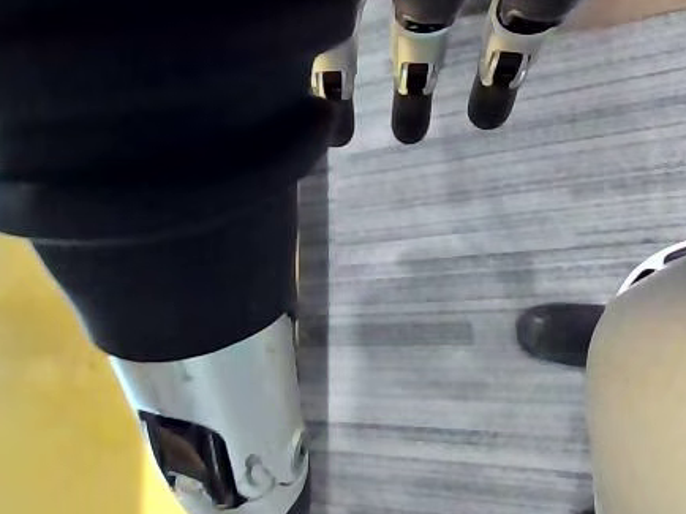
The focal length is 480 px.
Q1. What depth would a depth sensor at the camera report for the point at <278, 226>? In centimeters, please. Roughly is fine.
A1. It's roughly 6cm from the lens.

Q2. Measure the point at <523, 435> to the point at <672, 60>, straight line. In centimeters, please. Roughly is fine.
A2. approx 45cm

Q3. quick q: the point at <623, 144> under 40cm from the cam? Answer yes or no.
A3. No.

